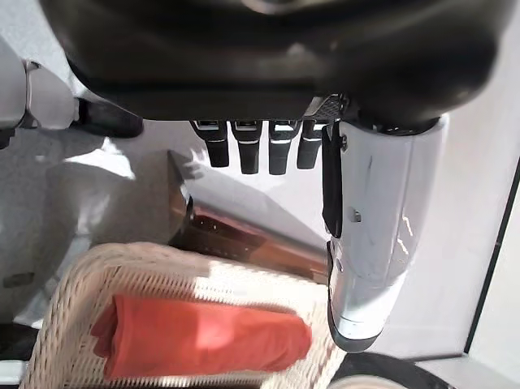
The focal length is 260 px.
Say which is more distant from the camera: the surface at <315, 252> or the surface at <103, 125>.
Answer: the surface at <103, 125>
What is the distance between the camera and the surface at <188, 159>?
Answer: 64.0 cm
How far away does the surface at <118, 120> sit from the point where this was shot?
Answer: 54.6 cm
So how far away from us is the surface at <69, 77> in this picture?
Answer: 51.8 cm
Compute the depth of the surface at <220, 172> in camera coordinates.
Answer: 68.1 cm
